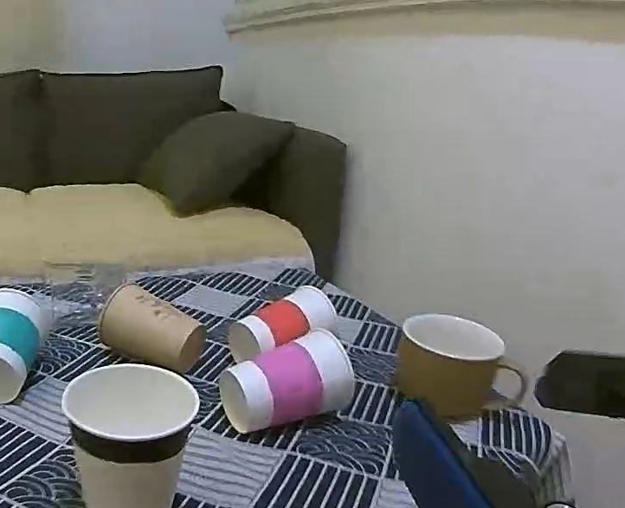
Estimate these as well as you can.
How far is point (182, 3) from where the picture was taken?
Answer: approx. 1529 mm
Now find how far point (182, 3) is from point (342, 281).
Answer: approx. 1009 mm
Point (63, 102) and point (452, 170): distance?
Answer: approx. 1022 mm
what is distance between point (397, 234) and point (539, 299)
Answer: approx. 360 mm
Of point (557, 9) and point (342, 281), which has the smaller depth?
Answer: point (557, 9)
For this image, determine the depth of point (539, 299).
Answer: approx. 808 mm
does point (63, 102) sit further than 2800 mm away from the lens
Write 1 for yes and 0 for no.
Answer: 0
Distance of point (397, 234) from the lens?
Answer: approx. 1090 mm
